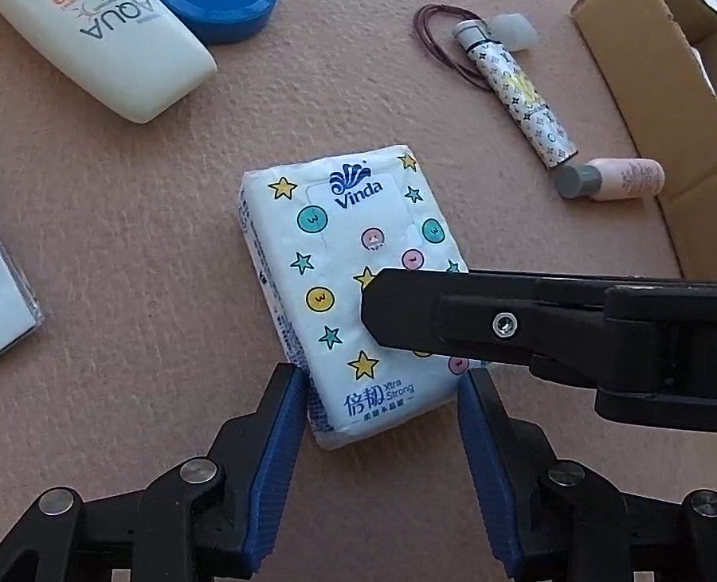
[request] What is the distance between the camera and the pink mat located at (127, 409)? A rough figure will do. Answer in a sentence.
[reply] The pink mat located at (127, 409) has a depth from the camera of 118 mm.
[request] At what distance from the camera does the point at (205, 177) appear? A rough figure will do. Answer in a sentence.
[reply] From the viewpoint of this photo, the point at (205, 177) is 144 mm away.
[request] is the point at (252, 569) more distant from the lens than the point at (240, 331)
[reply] No.
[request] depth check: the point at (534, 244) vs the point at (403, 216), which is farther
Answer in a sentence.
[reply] Of the point at (534, 244) and the point at (403, 216), the more distant from the viewpoint is the point at (534, 244).
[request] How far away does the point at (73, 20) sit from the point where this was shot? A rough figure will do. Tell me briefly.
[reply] The point at (73, 20) sits 113 mm from the camera.
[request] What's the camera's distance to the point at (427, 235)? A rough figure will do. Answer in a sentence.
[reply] From the look of it, the point at (427, 235) is 134 mm from the camera.
